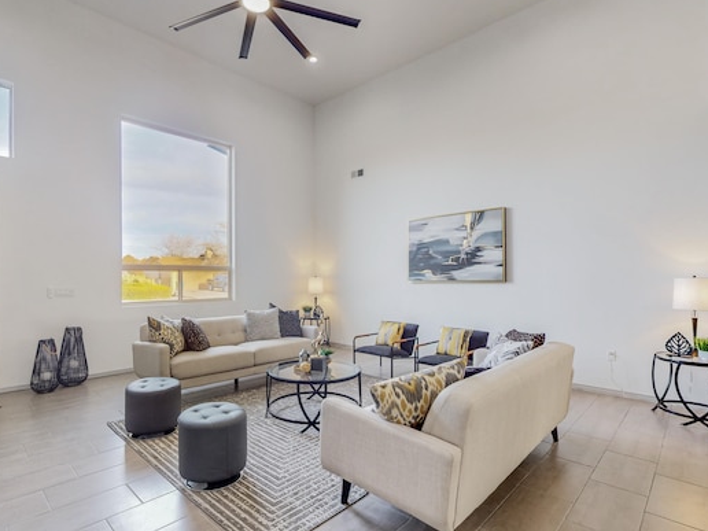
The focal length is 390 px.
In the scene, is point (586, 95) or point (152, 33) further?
point (152, 33)

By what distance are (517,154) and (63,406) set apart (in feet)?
19.9

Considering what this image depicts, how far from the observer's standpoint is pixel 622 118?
435 cm

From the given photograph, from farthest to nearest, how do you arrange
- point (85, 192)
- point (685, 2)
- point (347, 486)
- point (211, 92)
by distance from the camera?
point (211, 92) > point (85, 192) > point (685, 2) > point (347, 486)

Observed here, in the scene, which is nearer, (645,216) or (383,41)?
(645,216)

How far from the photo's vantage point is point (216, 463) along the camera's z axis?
241 centimetres

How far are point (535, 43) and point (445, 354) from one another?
4.15 metres

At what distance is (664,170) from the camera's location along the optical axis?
4095 mm

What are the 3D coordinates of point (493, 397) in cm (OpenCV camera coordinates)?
(70, 66, 193)

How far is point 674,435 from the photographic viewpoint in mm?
3245

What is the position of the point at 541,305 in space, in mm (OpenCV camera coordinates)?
(2359, 507, 4856)

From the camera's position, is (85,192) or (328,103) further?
(328,103)

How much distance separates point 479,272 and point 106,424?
4.63 meters

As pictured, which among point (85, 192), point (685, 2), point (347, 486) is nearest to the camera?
point (347, 486)

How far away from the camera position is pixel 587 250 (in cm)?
453

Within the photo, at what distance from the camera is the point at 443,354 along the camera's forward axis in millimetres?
4965

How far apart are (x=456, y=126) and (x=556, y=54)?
1468 mm

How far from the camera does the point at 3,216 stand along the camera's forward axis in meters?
4.53

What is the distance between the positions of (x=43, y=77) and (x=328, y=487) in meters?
5.77

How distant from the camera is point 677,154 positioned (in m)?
4.03

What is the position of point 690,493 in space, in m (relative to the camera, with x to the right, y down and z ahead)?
(2.10, 1.42, 2.38)

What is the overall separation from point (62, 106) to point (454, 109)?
5.29m

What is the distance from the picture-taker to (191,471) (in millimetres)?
2403
